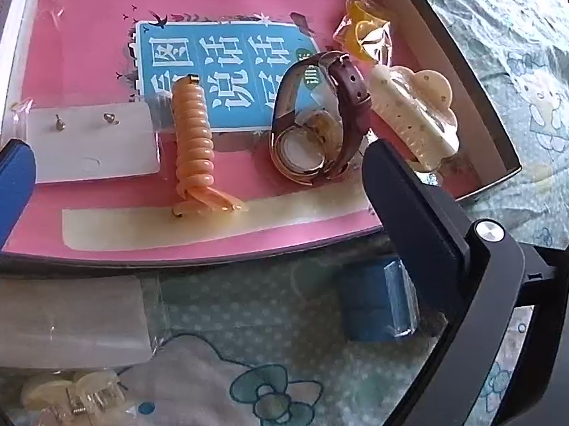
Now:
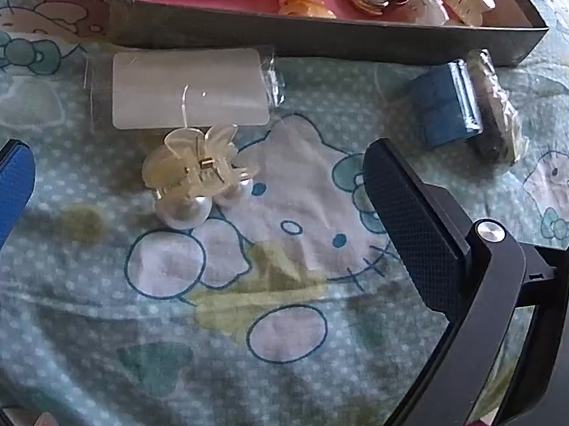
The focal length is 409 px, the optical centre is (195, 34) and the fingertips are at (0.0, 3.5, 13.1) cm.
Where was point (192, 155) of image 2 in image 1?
[63, 403]
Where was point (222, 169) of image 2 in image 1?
[97, 415]
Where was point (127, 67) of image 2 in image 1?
out of view
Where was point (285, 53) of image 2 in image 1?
[175, 273]
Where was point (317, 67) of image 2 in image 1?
[215, 284]
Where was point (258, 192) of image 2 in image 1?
[145, 411]
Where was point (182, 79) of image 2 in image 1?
[51, 315]
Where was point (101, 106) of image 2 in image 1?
out of view
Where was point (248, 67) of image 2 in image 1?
[127, 300]
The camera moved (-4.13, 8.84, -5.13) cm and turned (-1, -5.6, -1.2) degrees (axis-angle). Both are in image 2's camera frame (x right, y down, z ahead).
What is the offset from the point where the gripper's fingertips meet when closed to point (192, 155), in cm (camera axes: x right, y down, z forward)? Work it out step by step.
Match in image 1: (63, 403)
Lens distortion: too large to triangulate
Depth by eye: about 15.9 cm
Right of the camera: about -0.1 cm
Down from the camera: about 4.9 cm
Offset = (right, down, depth) - fingertips = (-0.1, 4.9, 15.9) - (0.0, 3.5, 13.1) = (-0.1, 1.4, 2.8) cm
Is that point where the fingertips would close? no
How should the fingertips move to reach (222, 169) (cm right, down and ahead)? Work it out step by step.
Match in image 1: (97, 415)
Lens distortion: too large to triangulate
Depth by eye: about 15.7 cm
Right of the camera: about 1.1 cm
Down from the camera: about 5.4 cm
Offset = (right, down, depth) - fingertips = (1.1, 5.4, 15.7) - (0.0, 3.5, 13.1) = (1.1, 1.9, 2.6) cm
Is that point where the fingertips would close? no
